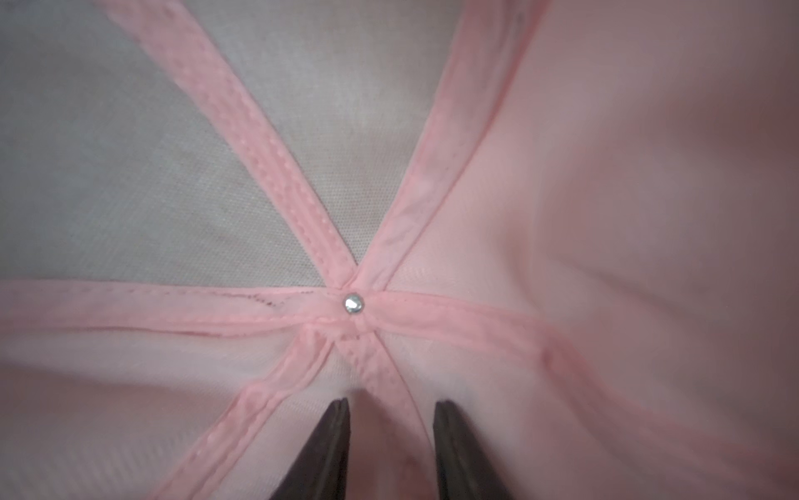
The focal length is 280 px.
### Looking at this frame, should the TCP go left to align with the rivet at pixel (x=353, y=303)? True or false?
True

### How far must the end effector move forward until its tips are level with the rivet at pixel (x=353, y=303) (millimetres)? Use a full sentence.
The fingertips would come level with the rivet at pixel (x=353, y=303) after a forward move of 26 mm.

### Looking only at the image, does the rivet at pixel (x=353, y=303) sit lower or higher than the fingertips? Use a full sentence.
In the image, the rivet at pixel (x=353, y=303) appears higher than the fingertips.

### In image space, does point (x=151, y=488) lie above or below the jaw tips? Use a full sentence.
Point (x=151, y=488) appears below the jaw tips in the 2D image.

